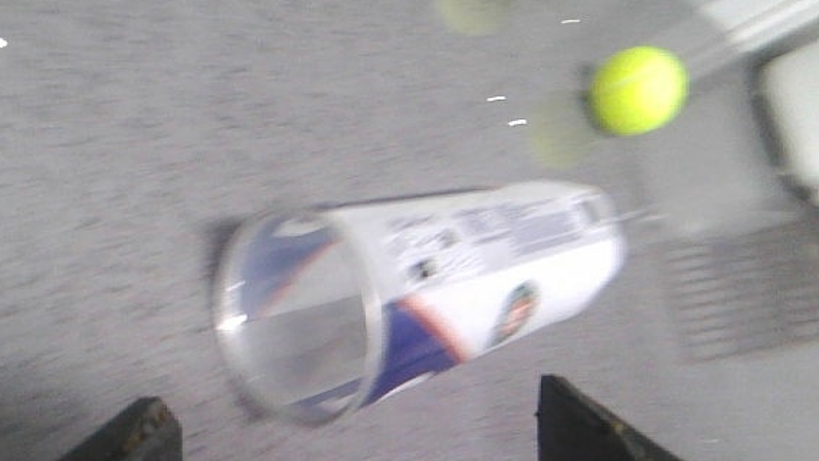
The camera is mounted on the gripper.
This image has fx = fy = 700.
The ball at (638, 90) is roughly 7 centimetres across.
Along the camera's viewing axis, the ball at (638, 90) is 54 centimetres out.
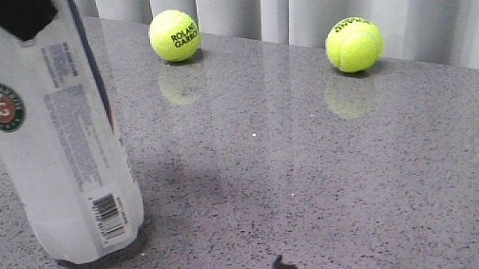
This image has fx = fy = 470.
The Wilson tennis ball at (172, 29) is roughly 7 centimetres across.
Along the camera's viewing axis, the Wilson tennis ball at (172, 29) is 62 centimetres out.
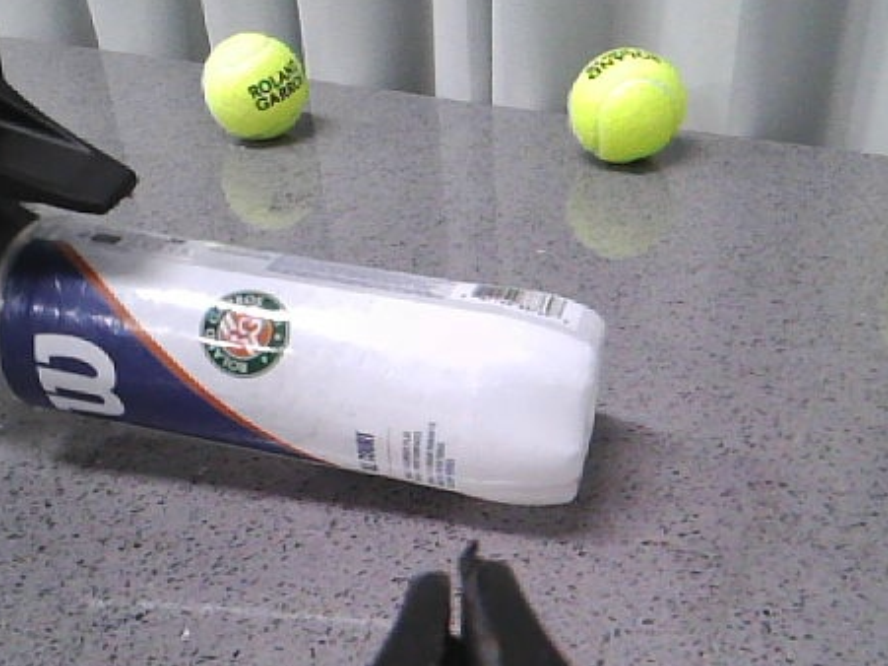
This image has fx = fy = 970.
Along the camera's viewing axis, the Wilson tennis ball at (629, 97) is 56 centimetres out.
